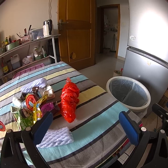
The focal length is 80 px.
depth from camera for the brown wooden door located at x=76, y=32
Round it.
113 cm
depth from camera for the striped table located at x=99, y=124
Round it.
17 cm
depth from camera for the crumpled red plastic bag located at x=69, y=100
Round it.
19 cm
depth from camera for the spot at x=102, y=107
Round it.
21 cm
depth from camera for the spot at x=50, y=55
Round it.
118 cm
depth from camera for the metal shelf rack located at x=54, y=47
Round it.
94 cm
